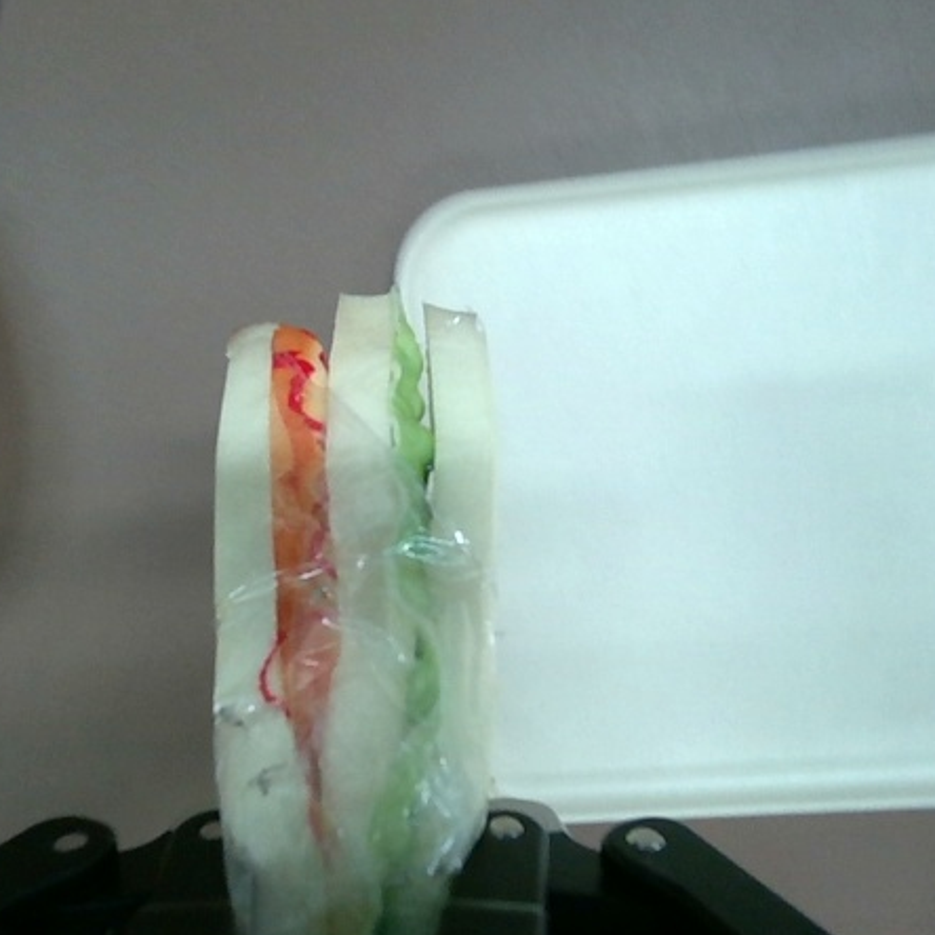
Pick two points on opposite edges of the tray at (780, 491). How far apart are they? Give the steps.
True span: about 27.1 cm
Edge pixels: (753, 158), (779, 810)
Apparent span = sqrt((779 - 753)^2 + (810 - 158)^2) = 653 px
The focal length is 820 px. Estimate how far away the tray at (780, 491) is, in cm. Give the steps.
Distance from the camera = focal length * true span / apparent span = 820 * 27.1 / 653 = 34.0 cm
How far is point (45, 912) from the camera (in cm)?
10.3
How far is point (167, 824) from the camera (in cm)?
39.0
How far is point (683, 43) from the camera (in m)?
0.301
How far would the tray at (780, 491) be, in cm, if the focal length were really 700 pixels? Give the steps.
Distance from the camera = focal length * true span / apparent span = 700 * 27.1 / 653 = 29.1 cm
